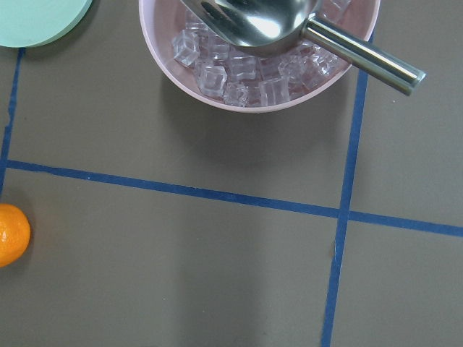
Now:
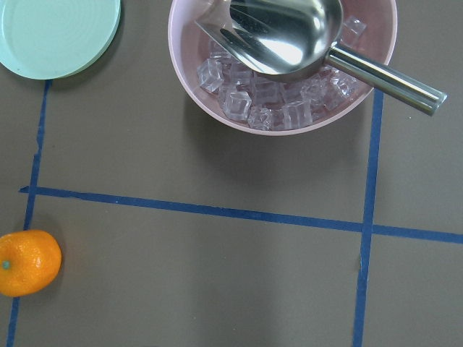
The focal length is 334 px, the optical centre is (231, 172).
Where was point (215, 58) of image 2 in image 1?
[192, 30]
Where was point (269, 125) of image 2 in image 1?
[245, 102]
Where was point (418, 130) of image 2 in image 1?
[401, 115]
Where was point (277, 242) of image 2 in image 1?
[251, 225]
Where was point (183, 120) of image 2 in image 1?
[159, 95]
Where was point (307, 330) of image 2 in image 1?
[278, 315]
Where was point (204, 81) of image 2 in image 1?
[178, 53]
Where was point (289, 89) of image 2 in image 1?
[267, 65]
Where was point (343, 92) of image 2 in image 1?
[323, 70]
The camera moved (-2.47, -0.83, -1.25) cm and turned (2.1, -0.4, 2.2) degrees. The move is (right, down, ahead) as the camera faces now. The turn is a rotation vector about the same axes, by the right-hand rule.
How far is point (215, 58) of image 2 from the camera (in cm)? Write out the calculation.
In image 1: (192, 30)
Lens distortion: small
Without the rotation = (192, 30) rotated by (-2.1, 0.4, -2.2) degrees = (190, 46)
Shift in x = 190 - 215 = -25 px
Pixels from centre = 190 - 231 = -41 px
Depth = (focal length * move right - pixels from centre * move ahead) / shift = (334 * (-2.47) - (-41) * (-1.25)) / (-25) = (-824.98 - 51.25) / (-25) = -876.23 / (-25) = 35.0 cm
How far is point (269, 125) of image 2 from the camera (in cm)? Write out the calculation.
In image 1: (245, 102)
Lens distortion: small
Without the rotation = (245, 102) rotated by (-2.1, 0.4, -2.2) degrees = (245, 114)
Shift in x = 245 - 269 = -24 px
Pixels from centre = 245 - 231 = 14 px
Depth = (focal length * move right - pixels from centre * move ahead) / shift = (334 * (-2.47) - 14 * (-1.25)) / (-24) = (-824.98 - (-17.5)) / (-24) = -807.48 / (-24) = 33.6 cm
